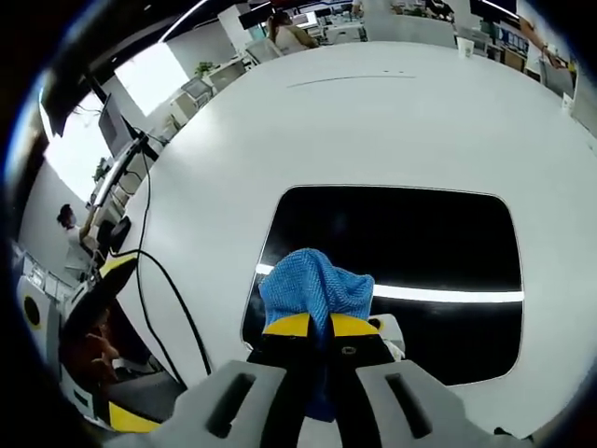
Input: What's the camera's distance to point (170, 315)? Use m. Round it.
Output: 0.18 meters
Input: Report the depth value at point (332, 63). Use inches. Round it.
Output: 18 inches
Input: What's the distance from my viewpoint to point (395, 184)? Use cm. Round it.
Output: 17 centimeters
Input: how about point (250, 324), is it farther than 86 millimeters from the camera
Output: Yes
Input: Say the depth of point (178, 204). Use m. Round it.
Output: 0.28 meters
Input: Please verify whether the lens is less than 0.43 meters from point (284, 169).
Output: Yes
